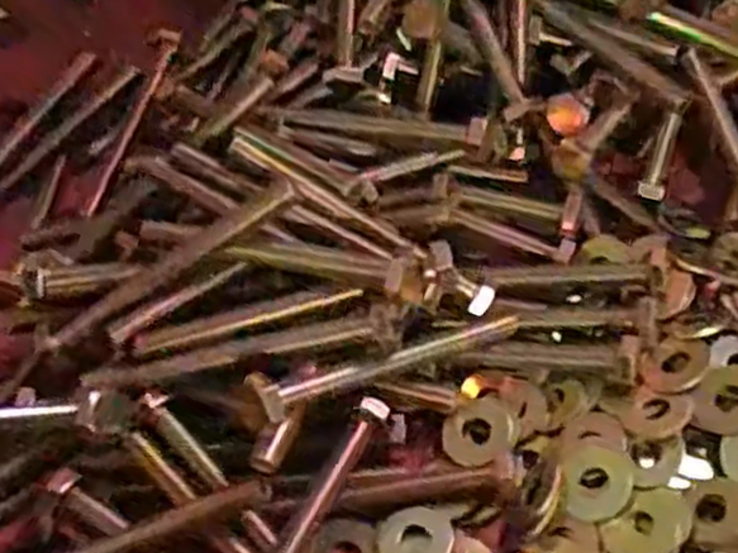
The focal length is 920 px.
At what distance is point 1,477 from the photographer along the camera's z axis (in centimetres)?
31.8

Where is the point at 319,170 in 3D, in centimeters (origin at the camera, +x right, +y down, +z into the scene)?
(-1.6, -3.8, 34.2)

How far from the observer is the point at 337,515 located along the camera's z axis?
0.301 meters

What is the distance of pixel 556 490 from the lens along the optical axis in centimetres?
28.6

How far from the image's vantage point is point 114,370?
308 millimetres

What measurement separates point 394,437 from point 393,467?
0.036ft

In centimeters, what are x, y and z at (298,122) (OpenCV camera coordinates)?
(-2.6, -6.2, 37.9)

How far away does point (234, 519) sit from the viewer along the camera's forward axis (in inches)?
11.36

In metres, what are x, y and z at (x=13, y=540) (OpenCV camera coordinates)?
(-0.112, 0.086, 0.308)

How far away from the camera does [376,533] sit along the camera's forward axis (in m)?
0.296

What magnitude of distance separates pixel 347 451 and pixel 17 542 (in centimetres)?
10.9

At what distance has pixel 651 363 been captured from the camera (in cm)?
30.7

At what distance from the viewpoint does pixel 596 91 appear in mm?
363

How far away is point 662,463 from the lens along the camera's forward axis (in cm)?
28.5
